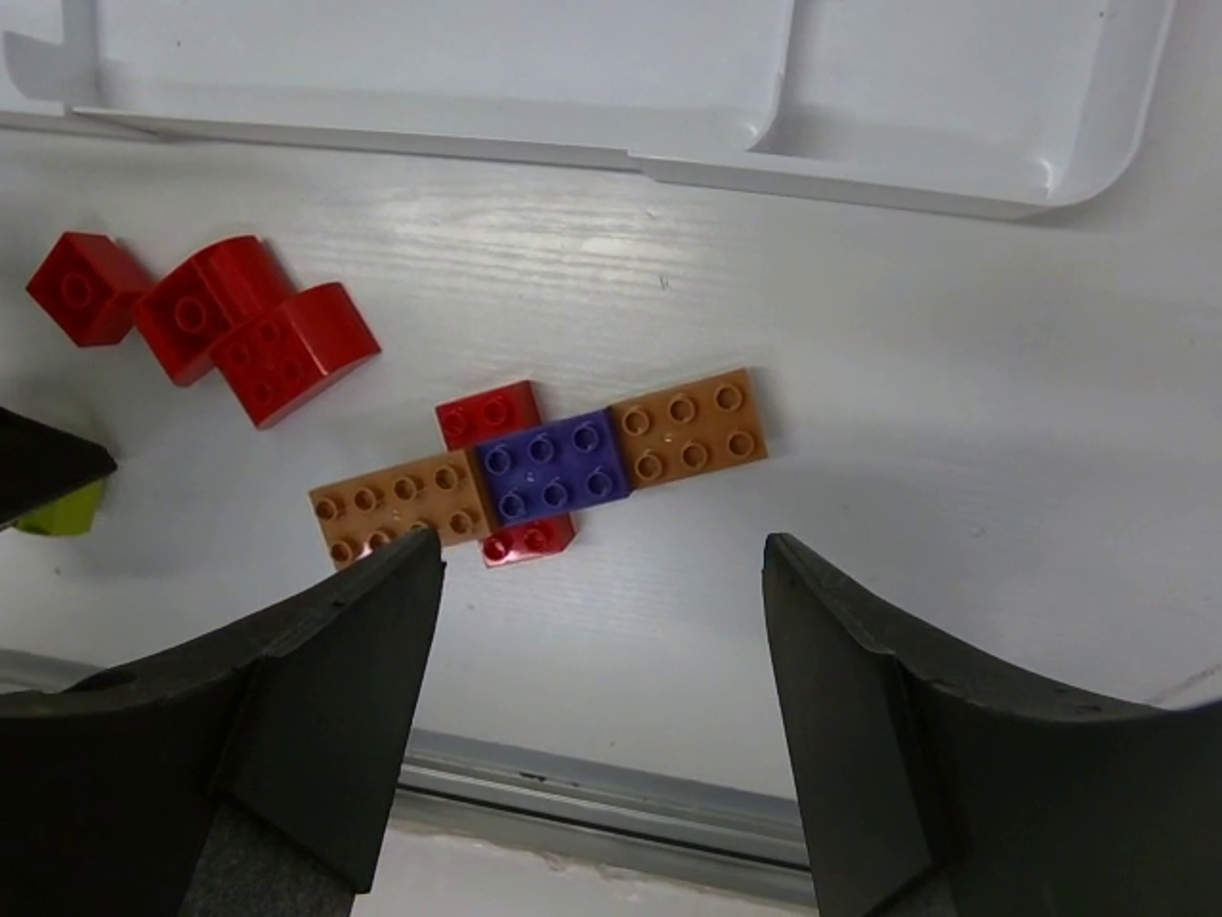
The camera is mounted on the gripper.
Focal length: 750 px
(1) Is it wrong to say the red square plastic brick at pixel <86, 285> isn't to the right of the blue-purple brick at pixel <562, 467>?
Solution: no
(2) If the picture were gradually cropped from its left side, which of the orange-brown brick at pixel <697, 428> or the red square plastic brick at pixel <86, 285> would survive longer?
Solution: the orange-brown brick
